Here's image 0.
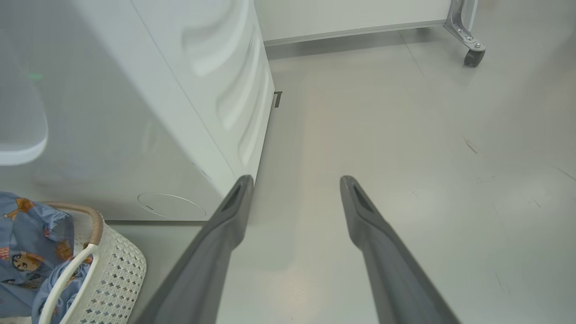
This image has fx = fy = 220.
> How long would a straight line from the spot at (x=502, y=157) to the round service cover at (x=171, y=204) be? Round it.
~64 cm.
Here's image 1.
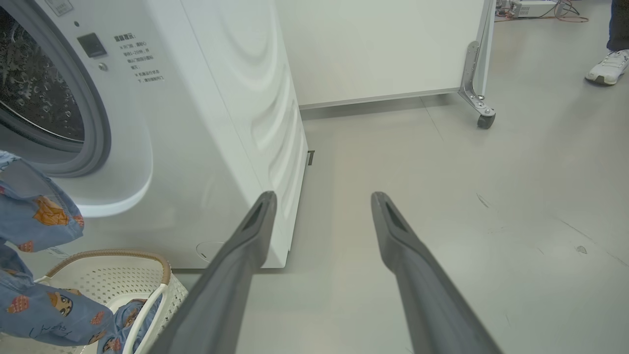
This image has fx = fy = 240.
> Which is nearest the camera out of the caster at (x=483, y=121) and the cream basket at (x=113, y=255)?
The cream basket.
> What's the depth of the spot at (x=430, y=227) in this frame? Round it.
~56 cm.
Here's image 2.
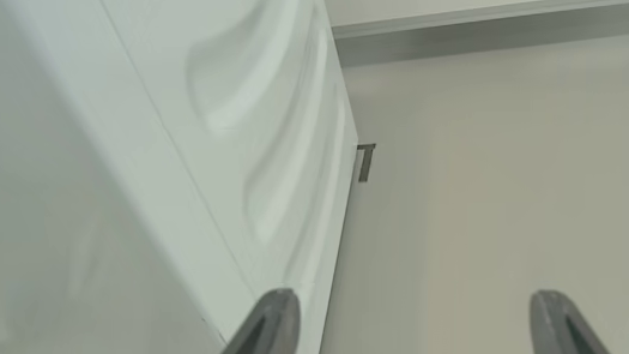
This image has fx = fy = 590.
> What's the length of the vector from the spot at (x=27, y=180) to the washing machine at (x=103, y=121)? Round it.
~5 cm.
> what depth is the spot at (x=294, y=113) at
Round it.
~57 cm.
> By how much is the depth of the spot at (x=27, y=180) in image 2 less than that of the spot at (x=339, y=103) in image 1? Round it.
67 cm.
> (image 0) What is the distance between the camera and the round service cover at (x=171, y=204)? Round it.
~38 cm.
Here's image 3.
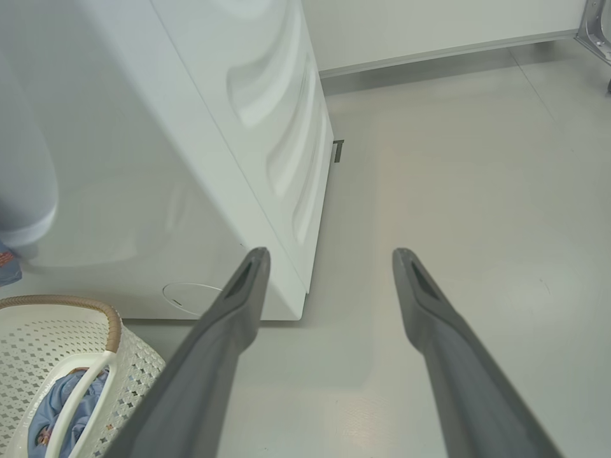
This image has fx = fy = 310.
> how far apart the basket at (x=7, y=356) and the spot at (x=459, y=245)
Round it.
~70 cm.
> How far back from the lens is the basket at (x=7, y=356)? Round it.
~45 cm.
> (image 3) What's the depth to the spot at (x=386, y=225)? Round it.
~54 cm.
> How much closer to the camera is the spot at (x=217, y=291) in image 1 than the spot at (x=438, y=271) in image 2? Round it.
56 cm.
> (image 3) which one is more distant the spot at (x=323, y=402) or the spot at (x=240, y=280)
The spot at (x=323, y=402).
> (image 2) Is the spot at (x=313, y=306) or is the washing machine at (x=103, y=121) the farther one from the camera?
The spot at (x=313, y=306).
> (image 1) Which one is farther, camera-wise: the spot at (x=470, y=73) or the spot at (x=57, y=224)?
The spot at (x=470, y=73).
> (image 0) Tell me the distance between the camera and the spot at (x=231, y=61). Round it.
~39 cm.
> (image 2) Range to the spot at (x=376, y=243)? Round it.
~69 cm.
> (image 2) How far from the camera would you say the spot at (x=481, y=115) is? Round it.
~86 cm.
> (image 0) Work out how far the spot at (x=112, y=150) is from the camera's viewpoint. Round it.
~26 cm.
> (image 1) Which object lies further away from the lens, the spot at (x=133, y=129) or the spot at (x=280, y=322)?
The spot at (x=280, y=322).
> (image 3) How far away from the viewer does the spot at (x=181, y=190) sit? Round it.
~25 cm.
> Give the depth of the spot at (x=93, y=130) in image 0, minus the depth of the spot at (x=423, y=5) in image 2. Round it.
-72 cm.
